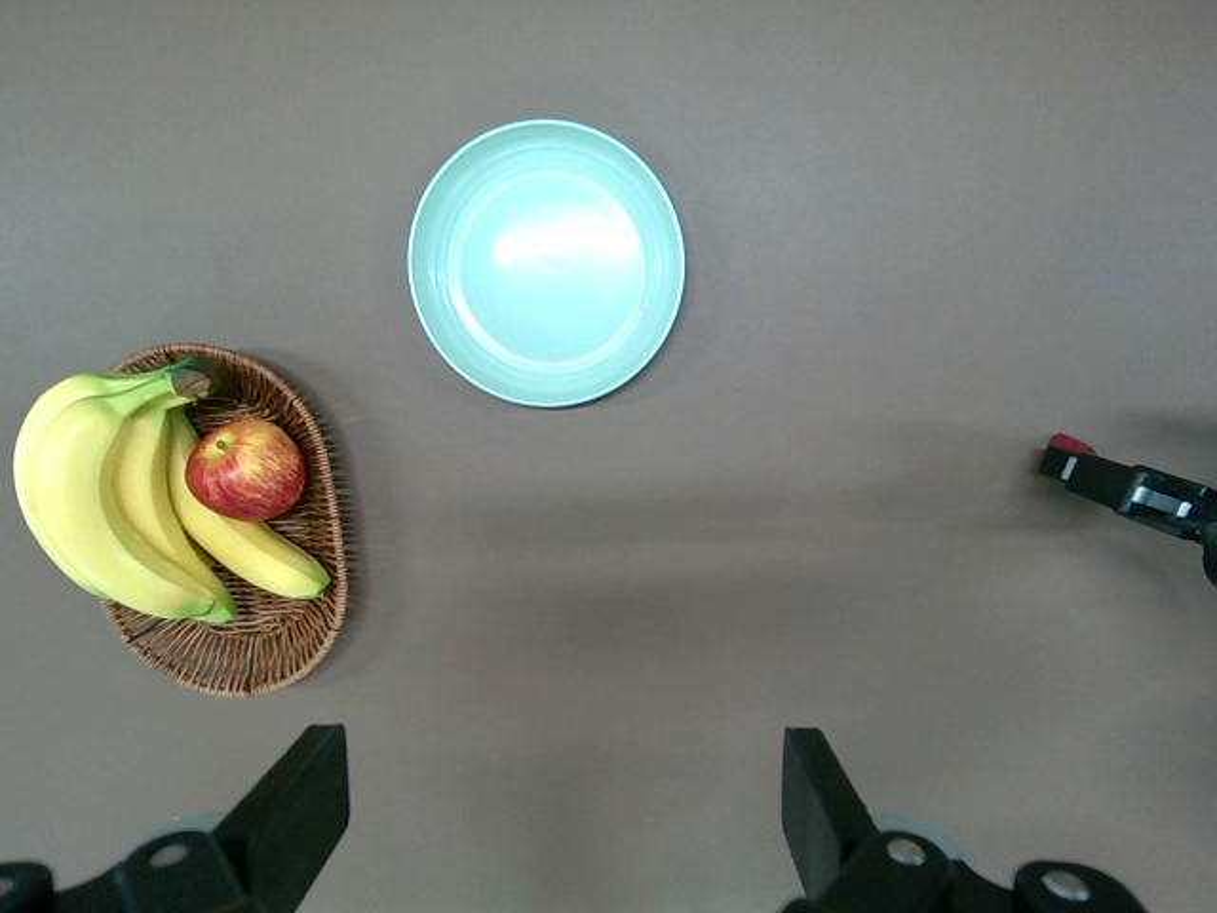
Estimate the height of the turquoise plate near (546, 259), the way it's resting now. It stands 0.7 in high.
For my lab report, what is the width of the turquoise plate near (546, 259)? Probably around 7.8 in.
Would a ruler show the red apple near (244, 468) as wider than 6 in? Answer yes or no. No
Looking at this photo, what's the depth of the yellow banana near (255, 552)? I'd estimate 21.6 in.
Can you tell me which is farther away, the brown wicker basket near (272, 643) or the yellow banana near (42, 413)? I'd go with the brown wicker basket.
